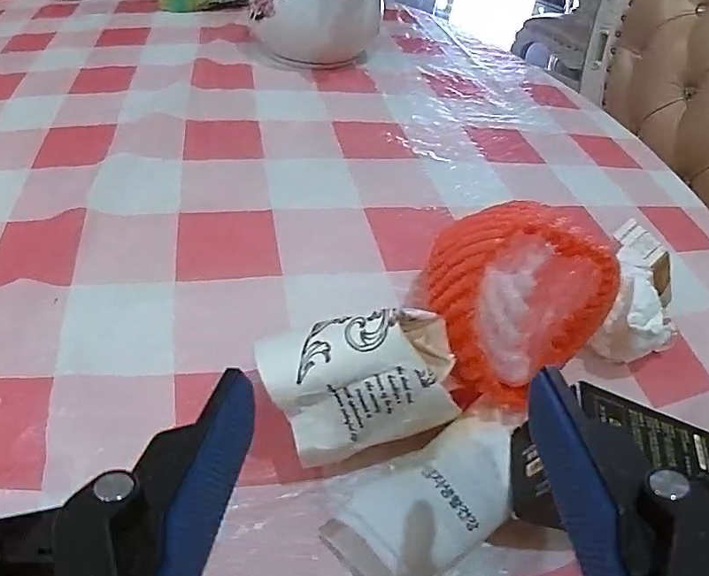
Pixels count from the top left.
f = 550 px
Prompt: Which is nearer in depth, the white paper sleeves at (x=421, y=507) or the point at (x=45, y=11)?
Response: I'd say the white paper sleeves at (x=421, y=507).

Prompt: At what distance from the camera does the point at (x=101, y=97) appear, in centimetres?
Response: About 39.7 cm from the camera.

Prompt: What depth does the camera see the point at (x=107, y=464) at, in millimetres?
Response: About 192 mm.

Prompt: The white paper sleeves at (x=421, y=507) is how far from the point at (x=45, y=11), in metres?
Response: Looks like 0.701 m.

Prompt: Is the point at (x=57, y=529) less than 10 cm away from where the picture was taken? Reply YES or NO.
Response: YES

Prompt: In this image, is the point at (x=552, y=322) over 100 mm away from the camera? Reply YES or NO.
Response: YES

